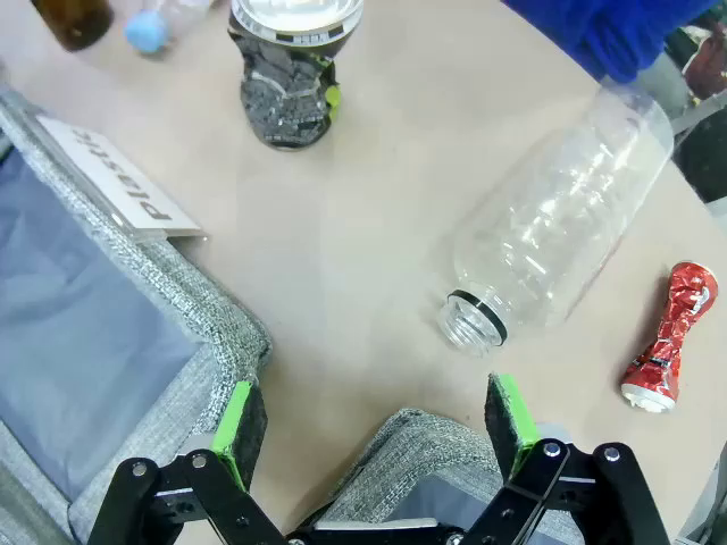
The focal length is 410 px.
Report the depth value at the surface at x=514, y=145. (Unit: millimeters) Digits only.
285
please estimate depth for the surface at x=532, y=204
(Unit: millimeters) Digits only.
281
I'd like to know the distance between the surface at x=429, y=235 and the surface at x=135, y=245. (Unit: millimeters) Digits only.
181
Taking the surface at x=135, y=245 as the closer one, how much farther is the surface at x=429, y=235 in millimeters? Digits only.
126
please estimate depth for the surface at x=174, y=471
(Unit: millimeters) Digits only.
89
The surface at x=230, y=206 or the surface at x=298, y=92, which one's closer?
surface at x=298, y=92
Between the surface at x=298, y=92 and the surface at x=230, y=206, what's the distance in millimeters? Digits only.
88
